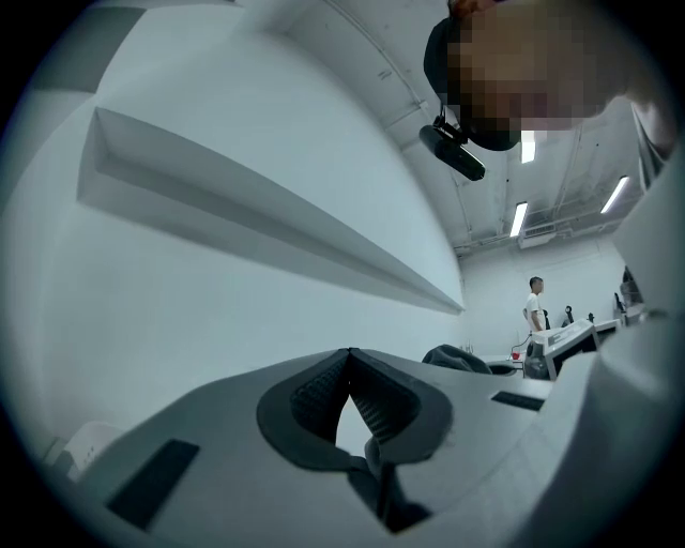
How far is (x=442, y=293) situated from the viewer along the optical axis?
4.741 feet

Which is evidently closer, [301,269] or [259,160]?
[259,160]

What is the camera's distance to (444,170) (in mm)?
1655

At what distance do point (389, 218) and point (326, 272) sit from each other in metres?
0.400

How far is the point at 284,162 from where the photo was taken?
1.094 feet

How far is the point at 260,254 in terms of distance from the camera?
41.8 centimetres

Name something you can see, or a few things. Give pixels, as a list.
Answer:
- person (532, 304)

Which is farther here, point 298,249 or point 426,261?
point 426,261

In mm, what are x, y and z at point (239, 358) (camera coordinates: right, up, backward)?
(-251, -206, -321)

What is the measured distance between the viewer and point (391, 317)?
2.953ft

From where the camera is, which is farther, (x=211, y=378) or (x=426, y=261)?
(x=426, y=261)

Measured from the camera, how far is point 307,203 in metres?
0.389

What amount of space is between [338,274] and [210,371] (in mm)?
513

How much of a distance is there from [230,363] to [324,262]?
42.9 centimetres

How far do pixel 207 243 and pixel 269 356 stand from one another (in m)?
0.325

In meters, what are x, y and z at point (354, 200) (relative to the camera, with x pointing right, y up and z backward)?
(0.037, 0.249, -0.534)

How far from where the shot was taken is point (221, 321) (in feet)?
1.021

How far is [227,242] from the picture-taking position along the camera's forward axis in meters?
0.352
